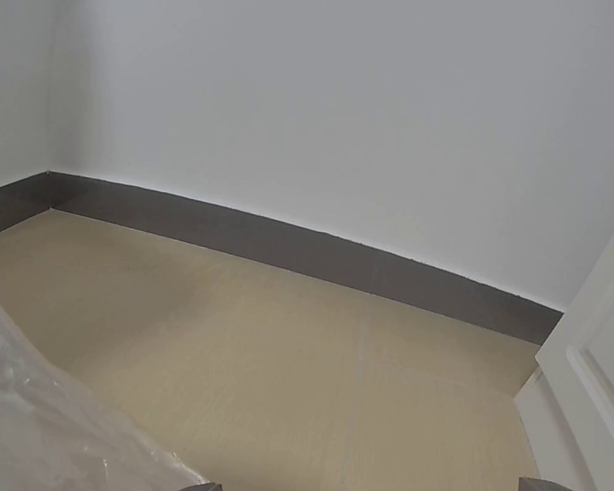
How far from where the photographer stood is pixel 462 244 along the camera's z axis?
0.549m

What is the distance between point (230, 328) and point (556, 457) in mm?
470

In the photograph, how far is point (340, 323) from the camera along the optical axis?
0.510m

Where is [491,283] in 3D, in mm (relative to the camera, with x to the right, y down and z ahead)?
(355, 61, 556)

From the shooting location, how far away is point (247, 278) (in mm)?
593

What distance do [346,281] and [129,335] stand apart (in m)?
0.389

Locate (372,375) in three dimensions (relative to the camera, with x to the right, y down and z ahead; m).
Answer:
(0.088, 0.177, 0.409)

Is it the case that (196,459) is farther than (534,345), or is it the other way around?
(534,345)

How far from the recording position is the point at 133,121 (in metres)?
0.617

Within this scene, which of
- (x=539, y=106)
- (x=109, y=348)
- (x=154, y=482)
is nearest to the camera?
(x=154, y=482)

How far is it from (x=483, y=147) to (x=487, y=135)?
22 millimetres

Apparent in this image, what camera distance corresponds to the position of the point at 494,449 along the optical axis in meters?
0.306

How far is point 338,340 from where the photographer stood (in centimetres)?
47.0

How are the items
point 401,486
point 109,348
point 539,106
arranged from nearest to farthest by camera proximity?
point 401,486
point 109,348
point 539,106

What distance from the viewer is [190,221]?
65.7cm

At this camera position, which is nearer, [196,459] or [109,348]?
[196,459]

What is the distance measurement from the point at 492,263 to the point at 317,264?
1.103 ft

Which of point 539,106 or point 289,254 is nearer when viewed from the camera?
point 539,106

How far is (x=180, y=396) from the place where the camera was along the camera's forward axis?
327mm

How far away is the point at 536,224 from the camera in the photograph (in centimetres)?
50.0

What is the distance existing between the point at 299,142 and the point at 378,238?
219 millimetres

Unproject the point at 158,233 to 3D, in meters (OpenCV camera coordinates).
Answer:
(-0.317, -0.035, 0.683)

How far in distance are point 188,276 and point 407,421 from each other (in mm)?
431
